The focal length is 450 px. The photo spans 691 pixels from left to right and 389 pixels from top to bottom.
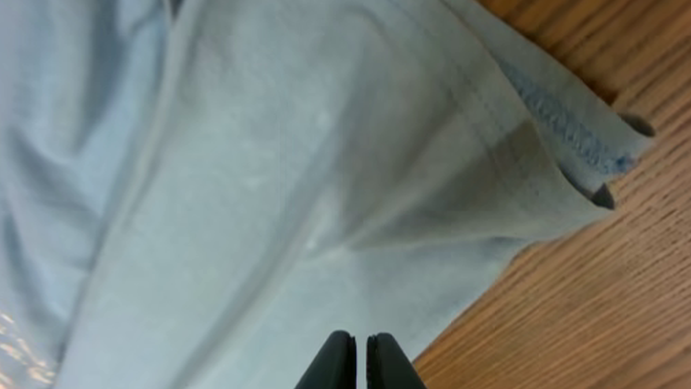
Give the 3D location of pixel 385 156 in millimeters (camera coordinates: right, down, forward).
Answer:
(14, -13, 154)

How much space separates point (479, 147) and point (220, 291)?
4.98 inches

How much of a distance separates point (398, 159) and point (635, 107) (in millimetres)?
75

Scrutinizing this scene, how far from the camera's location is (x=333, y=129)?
154mm

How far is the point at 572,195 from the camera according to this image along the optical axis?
147 millimetres

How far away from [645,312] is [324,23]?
6.28 inches

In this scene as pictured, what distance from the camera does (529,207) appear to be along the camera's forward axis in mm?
151

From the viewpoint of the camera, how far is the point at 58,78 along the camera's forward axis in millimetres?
163

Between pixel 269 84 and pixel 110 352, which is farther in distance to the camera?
pixel 110 352

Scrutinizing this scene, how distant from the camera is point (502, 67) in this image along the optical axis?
0.134 m

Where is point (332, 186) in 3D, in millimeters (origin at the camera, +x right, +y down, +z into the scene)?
(-5, -3, 163)

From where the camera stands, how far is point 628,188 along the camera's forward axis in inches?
5.69

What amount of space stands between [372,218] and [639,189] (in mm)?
91

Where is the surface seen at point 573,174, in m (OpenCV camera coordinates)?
(0.076, -0.007, 0.145)

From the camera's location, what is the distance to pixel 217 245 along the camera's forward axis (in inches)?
7.34

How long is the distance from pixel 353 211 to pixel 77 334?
0.559 ft

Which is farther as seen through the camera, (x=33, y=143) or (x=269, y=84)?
(x=33, y=143)

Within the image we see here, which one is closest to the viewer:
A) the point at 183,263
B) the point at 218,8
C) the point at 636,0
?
the point at 636,0

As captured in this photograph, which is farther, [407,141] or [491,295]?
[491,295]

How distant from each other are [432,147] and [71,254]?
168 mm

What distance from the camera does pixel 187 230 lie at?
18.6 centimetres

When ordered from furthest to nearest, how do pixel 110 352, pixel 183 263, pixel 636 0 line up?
pixel 110 352
pixel 183 263
pixel 636 0

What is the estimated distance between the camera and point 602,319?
17.2cm
